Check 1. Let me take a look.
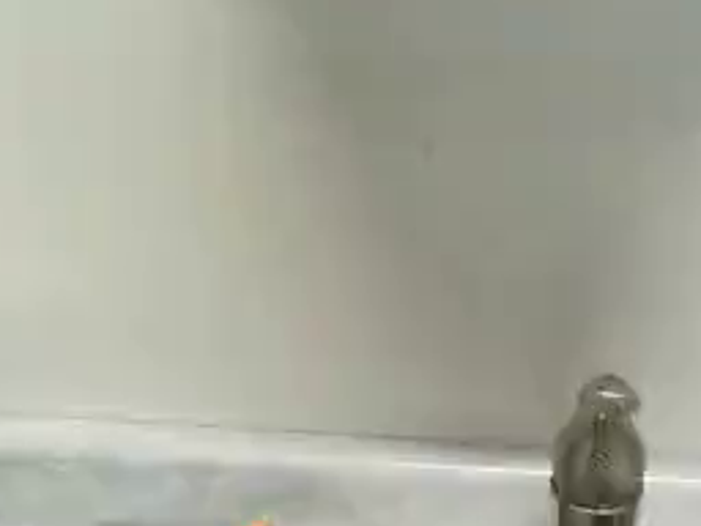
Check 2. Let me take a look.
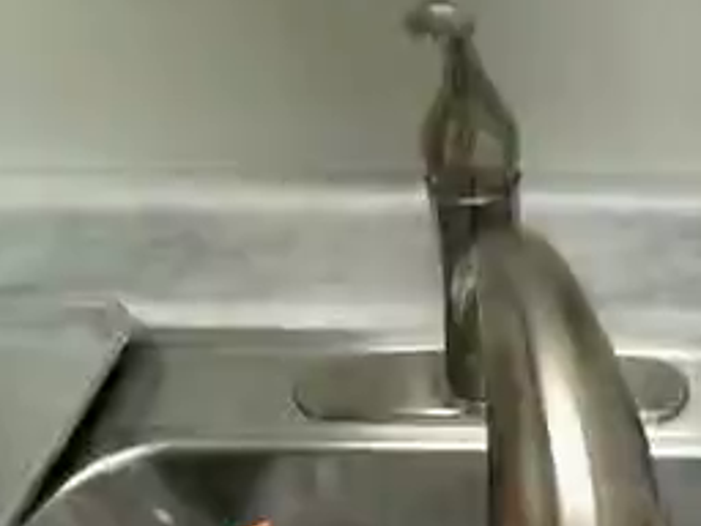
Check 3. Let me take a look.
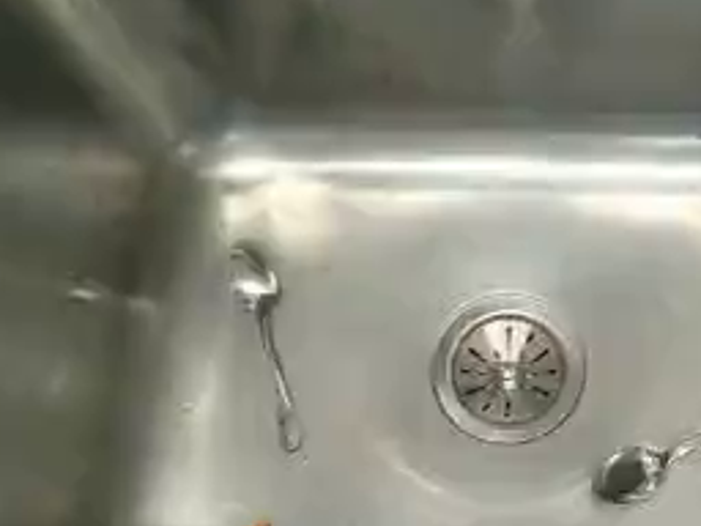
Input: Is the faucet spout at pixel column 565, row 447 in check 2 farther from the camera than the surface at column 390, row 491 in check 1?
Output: No.
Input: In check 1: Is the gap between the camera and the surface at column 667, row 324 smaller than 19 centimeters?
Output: No.
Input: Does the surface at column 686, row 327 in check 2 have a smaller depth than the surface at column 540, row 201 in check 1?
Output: No.
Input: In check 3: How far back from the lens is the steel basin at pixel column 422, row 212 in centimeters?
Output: 51.9 centimeters.
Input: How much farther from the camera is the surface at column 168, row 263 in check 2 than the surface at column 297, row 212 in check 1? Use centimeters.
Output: 10.5 centimeters.
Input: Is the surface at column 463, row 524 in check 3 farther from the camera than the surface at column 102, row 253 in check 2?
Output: No.
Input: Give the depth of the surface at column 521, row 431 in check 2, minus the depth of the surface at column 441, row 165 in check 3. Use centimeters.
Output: -35.3 centimeters.
